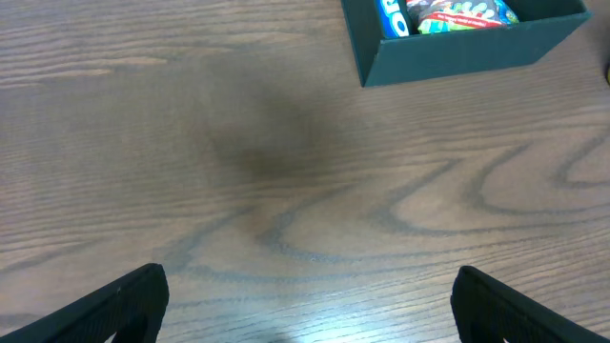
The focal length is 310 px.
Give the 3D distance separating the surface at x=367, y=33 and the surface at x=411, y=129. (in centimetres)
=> 10.7 centimeters.
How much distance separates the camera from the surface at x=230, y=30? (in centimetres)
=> 35.5 centimeters.
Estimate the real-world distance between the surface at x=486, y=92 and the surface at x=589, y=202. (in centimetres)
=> 15.3 centimeters.
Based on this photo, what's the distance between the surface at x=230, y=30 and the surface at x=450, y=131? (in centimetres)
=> 27.1 centimeters.
